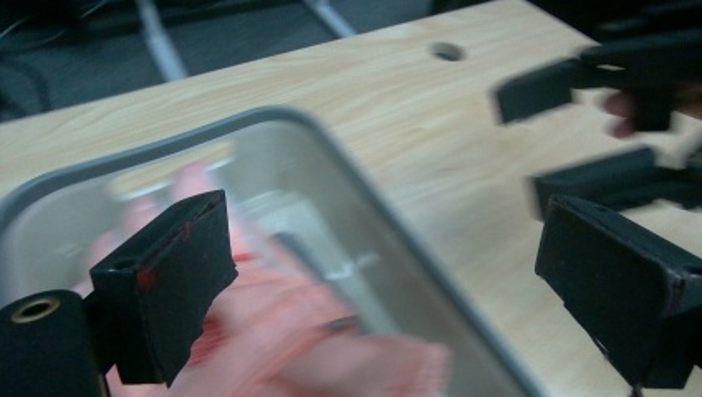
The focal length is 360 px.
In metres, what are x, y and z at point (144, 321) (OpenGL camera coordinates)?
(-0.037, -0.022, -0.064)

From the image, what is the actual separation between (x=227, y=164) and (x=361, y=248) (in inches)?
4.65

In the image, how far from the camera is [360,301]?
0.268 m

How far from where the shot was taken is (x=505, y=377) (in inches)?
6.79

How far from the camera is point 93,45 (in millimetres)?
1393

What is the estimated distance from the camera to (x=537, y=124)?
0.423m

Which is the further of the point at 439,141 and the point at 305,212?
the point at 439,141

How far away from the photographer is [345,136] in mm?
376

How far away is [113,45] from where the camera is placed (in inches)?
55.35

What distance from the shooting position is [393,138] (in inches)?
15.07

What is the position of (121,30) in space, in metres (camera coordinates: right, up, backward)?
(-0.946, 0.695, -1.469)

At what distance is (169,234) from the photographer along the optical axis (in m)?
0.073

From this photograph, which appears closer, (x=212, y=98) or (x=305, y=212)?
(x=305, y=212)

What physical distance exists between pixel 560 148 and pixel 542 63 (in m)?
0.177

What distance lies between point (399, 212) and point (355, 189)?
98 millimetres

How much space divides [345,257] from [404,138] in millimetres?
161

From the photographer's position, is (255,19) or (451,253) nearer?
(451,253)
